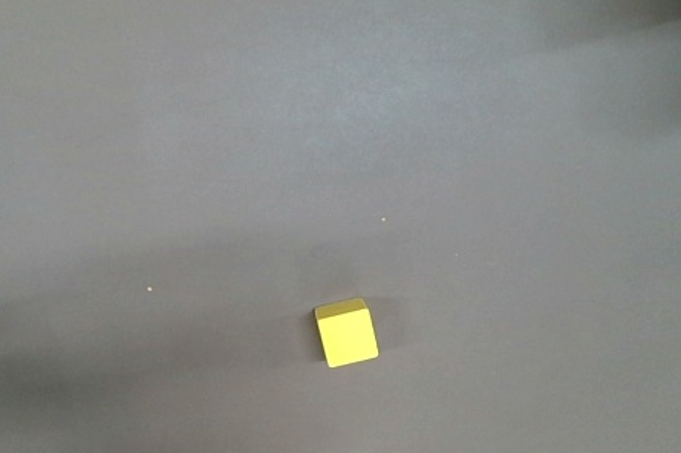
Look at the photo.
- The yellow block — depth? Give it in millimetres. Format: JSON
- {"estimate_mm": 557}
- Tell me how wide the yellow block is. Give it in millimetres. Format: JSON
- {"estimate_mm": 49}
